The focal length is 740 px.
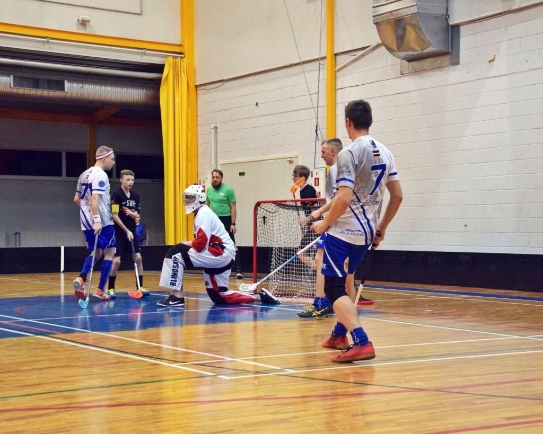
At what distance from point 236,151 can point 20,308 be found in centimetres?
677

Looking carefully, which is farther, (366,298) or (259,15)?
(259,15)

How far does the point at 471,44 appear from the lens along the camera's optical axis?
942cm

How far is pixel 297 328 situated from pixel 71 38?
9124mm

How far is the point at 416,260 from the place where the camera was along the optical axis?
33.5 ft

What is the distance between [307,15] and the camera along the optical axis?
38.8 feet

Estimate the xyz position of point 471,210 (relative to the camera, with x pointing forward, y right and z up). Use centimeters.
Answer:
(945, 256, 9)

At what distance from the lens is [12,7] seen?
12.5 metres

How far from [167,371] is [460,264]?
637 centimetres

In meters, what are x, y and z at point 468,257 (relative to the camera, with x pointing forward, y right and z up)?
(9.50, 2.54, -0.53)

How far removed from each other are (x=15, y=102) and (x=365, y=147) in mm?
13386

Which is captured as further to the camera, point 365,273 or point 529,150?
point 529,150

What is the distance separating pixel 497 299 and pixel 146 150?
1231 cm

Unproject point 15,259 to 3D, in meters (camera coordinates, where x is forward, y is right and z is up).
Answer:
(13.28, -4.60, -0.76)

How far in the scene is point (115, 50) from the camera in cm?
1348

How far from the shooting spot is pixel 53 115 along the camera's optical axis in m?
17.7

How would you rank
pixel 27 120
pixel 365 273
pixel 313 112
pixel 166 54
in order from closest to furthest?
pixel 365 273 → pixel 313 112 → pixel 166 54 → pixel 27 120

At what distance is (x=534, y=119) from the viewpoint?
8.73m

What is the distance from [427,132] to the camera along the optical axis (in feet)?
32.7

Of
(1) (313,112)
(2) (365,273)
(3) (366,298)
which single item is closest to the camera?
(2) (365,273)

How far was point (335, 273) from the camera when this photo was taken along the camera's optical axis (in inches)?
169

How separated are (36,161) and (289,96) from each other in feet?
25.9
